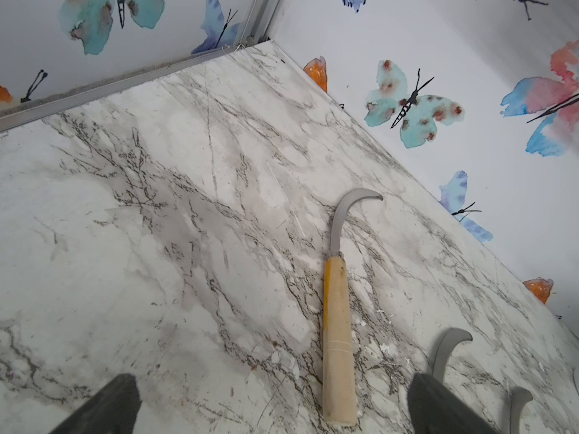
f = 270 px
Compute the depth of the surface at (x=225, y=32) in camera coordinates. Maybe 44.0 cm.
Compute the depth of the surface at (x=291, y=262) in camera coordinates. Maybe 26.0 cm.
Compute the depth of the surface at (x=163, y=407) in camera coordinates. Maybe 15.5 cm.
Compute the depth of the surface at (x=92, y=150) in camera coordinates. Maybe 21.2 cm.
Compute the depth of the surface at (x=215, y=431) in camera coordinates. Maybe 16.2 cm.
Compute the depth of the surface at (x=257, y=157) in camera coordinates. Maybe 30.8 cm.
